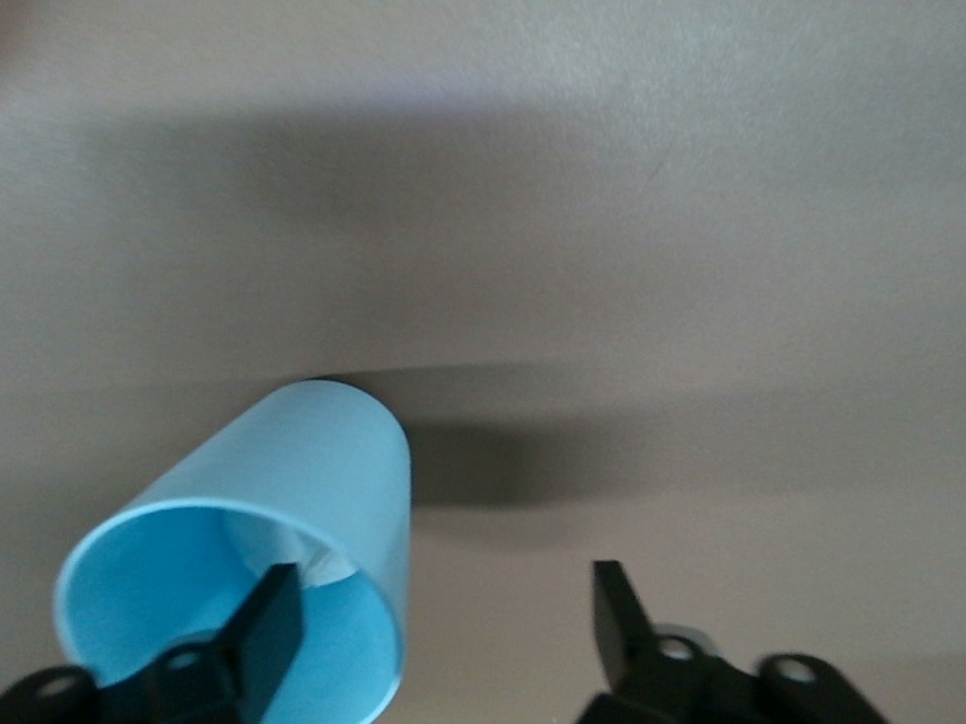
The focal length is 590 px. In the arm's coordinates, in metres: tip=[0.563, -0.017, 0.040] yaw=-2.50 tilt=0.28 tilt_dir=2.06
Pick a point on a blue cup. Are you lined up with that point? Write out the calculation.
Blue cup: at (304, 481)
Where the gripper would land: (460, 484)
Error right in the image ≈ -0.029 m
Error up in the image ≈ 0.044 m
Image right, in the arm's axes = (cos(yaw), sin(yaw)) = (cos(-2.50), sin(-2.50)) = (-0.801, -0.598)
Image up, in the arm's axes = (-sin(yaw), cos(yaw)) = (0.598, -0.801)
Move = error right × image right + error up × image up = -0.029 × (-0.801, -0.598) + 0.044 × (0.598, -0.801) = (0.050, -0.018) m
New position = tip + move = (0.563, -0.017) + (0.050, -0.018) = (0.613, -0.035) m
Distance to move = √(0.050² + (-0.018)²) = 0.053 m
Lined up (within 0.02 m)? 0.053 ≥ 0.02, so no
